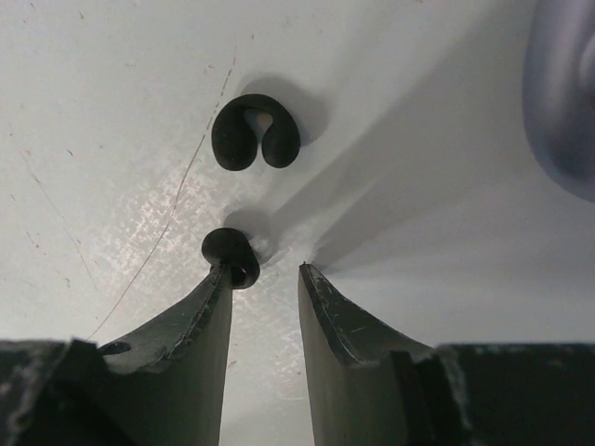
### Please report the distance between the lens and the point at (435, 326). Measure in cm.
Roughly 14.8 cm.

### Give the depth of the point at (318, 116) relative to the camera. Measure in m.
The depth is 0.118 m.

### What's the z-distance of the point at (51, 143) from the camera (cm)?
Estimated at 16.0 cm.

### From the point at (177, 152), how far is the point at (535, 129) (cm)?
Just about 10.8 cm.

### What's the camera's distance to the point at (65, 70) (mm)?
About 137 mm from the camera.

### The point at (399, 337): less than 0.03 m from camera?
no

